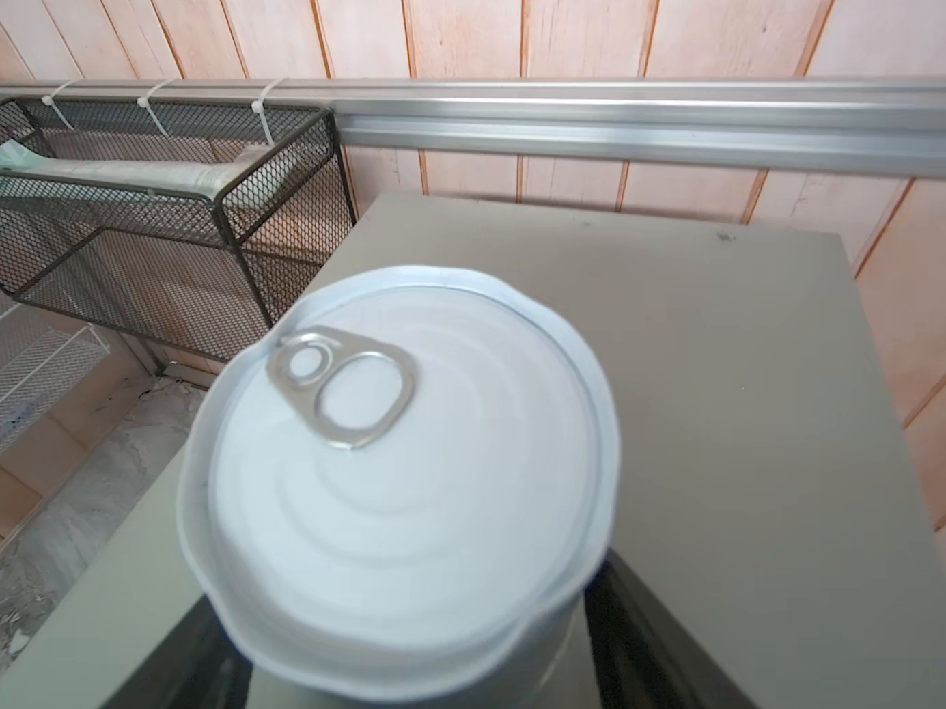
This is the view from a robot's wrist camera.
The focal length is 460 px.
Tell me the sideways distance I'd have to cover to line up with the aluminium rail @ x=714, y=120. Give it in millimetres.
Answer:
right: 148 millimetres
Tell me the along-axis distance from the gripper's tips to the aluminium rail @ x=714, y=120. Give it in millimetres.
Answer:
about 175 millimetres
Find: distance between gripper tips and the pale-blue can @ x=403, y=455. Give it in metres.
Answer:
about 0.032 metres
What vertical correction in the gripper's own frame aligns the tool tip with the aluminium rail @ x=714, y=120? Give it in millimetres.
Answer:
up: 68 millimetres
